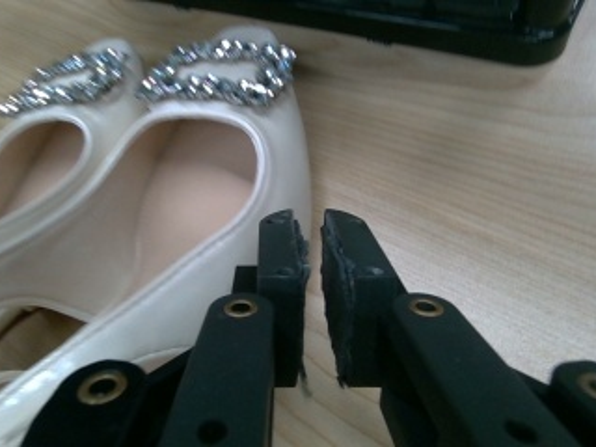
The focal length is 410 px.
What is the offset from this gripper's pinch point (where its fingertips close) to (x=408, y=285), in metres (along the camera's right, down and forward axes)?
(0.035, 0.015, 0.027)

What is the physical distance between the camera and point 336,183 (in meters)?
0.16

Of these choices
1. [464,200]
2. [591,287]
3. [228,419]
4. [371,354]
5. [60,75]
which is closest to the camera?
[228,419]

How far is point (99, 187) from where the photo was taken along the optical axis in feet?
0.49

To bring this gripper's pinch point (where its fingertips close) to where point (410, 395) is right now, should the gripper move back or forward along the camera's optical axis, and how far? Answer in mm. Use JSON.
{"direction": "back", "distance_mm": 45}

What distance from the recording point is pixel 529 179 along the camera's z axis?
0.477ft

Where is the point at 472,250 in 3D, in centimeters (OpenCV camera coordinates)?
(5.9, 0.9, 14.0)

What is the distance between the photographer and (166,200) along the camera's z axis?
0.18 metres

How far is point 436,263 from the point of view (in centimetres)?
14.1

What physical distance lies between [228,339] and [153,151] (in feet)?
0.44

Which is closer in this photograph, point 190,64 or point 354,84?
point 190,64

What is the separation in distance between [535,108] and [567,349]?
0.09m

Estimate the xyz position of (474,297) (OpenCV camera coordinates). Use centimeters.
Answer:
(5.6, 2.4, 13.3)

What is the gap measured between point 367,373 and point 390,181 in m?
0.09

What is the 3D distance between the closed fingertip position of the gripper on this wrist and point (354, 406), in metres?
0.06

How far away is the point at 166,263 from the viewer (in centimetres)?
16.7

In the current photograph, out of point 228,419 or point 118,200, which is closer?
point 228,419

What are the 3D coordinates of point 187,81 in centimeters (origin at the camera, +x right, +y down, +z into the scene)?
(-4.1, -5.2, 14.6)

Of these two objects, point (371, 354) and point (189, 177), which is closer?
point (371, 354)

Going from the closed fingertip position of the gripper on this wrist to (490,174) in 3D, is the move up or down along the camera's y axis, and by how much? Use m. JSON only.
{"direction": "up", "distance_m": 0.024}

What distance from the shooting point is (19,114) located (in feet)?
0.54

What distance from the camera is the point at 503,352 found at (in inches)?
4.89

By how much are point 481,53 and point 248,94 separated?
0.10 meters

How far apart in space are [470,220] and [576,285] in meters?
0.04

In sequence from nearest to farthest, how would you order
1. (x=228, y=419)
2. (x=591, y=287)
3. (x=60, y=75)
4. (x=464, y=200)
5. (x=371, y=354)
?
1. (x=228, y=419)
2. (x=371, y=354)
3. (x=591, y=287)
4. (x=464, y=200)
5. (x=60, y=75)

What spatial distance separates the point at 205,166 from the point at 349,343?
0.418 ft

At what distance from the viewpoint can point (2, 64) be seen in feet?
0.89
